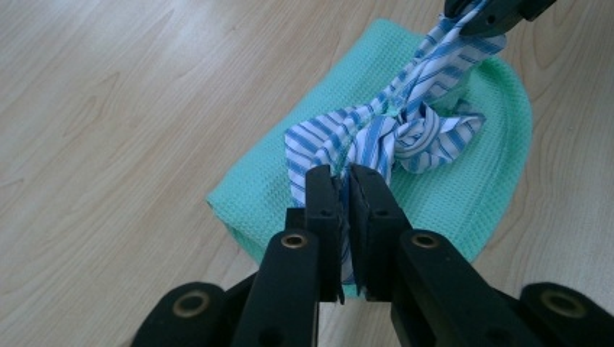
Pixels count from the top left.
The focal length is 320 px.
Work out how far the spot at (294,271) is from the camera's viewpoint. -> ~6.2cm
Work out how far the spot at (204,187) is from the camera's viewpoint. -> ~19.4cm
Work out how far the spot at (54,146) is from the camera's viewpoint. -> ~22.0cm
Work out how far the spot at (422,99) is from the camera's viewpoint. -> ~12.2cm
Work out how far the spot at (291,113) is from the camera's viewpoint. -> ~19.8cm
Work out how far the spot at (384,263) is from the camera's viewpoint. -> ~7.5cm
Any idea how far the spot at (68,110) is from the spot at (384,263)? -> ~26.0cm
Depth of the spot at (68,110) from the viewer? -> ~23.2cm
